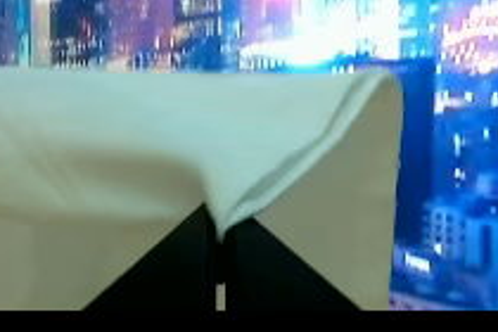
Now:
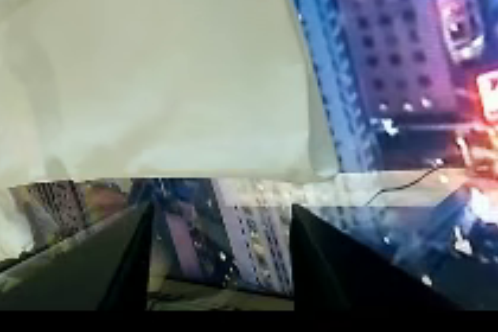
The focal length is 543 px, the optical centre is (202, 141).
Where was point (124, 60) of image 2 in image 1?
out of view
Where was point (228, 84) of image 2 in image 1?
out of view
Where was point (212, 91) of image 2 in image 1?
out of view
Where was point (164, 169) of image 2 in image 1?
out of view
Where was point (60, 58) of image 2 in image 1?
out of view
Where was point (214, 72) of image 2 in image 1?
out of view
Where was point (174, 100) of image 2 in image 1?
out of view
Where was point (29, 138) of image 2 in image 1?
out of view
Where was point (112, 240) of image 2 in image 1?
on the gripper
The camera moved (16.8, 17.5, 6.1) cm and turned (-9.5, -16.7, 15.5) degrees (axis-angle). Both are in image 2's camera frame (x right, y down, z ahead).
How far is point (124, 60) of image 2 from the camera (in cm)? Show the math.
Match in image 1: out of view, so can't triangulate
Estimated depth ≈ 30.0 cm
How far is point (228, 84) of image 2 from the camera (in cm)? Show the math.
Match in image 1: out of view, so can't triangulate
Estimated depth ≈ 25.5 cm
